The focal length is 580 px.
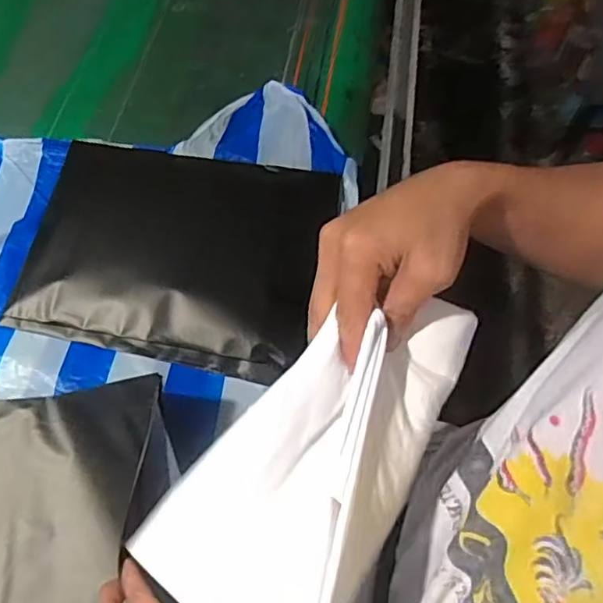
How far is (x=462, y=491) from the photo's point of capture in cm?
40.9

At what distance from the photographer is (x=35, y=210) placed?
660mm

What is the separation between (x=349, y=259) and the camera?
0.354m

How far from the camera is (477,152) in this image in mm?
2026

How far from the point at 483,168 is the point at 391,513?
221 millimetres

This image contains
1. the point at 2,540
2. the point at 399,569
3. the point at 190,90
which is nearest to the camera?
the point at 399,569

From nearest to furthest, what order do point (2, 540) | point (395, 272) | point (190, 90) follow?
point (395, 272) → point (2, 540) → point (190, 90)

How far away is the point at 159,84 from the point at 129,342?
417 millimetres

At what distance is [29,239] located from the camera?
63.8 cm

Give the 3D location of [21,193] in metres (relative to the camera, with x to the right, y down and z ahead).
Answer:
(-0.352, -0.137, 0.661)

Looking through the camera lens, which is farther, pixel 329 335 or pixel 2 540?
pixel 2 540

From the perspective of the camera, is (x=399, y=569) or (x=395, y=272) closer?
(x=395, y=272)

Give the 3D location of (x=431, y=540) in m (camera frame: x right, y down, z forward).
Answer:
(0.081, 0.158, 0.426)

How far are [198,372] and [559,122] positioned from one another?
1666mm

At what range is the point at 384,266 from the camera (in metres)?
0.359

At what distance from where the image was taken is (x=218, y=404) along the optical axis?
23.13 inches

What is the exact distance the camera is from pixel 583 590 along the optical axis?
294 millimetres

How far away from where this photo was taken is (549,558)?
315mm

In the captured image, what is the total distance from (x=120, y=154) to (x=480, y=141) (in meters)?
1.600

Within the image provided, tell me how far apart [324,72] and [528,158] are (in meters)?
1.277

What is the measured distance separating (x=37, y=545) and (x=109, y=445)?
11.1 cm

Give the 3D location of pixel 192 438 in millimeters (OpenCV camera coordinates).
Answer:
(-112, 134, 576)
